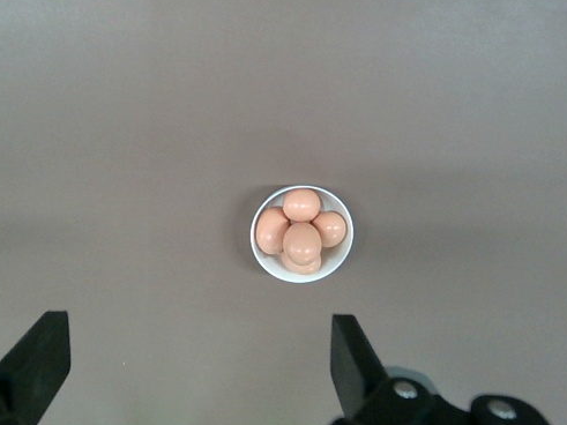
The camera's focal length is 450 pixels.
Keeping the top egg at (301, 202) still, would the gripper need to go left to be in line with it? no
Left or right: which lateral move takes the gripper away from the bowl at (332, 258)? left
